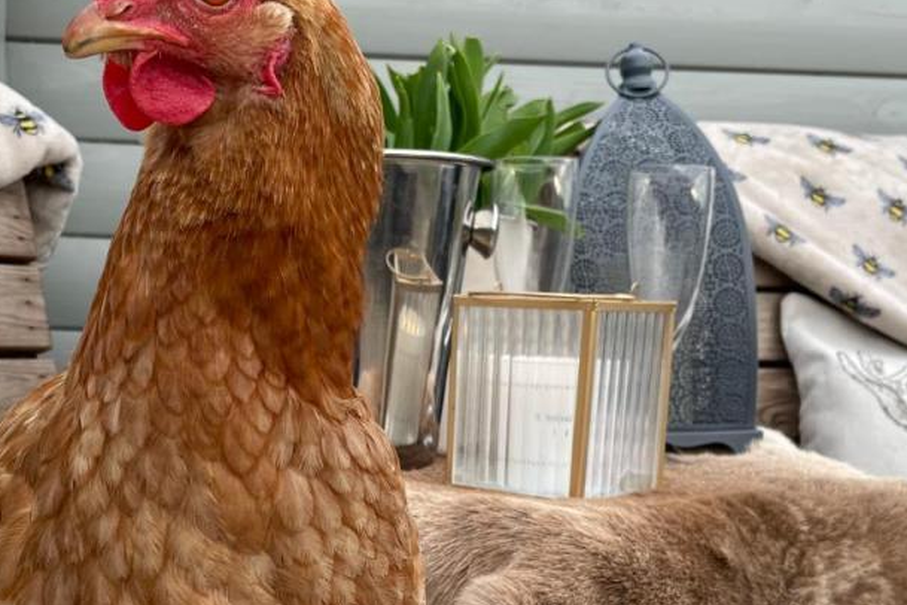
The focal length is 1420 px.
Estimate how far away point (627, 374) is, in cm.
101.4
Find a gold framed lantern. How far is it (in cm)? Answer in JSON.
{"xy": [559, 392], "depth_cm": 99.6}
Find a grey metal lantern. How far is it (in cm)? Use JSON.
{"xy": [724, 252], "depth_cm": 119.5}
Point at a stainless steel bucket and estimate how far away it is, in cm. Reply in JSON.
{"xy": [416, 289], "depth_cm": 110.0}
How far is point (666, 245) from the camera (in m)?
1.12
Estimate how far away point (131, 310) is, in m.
0.62
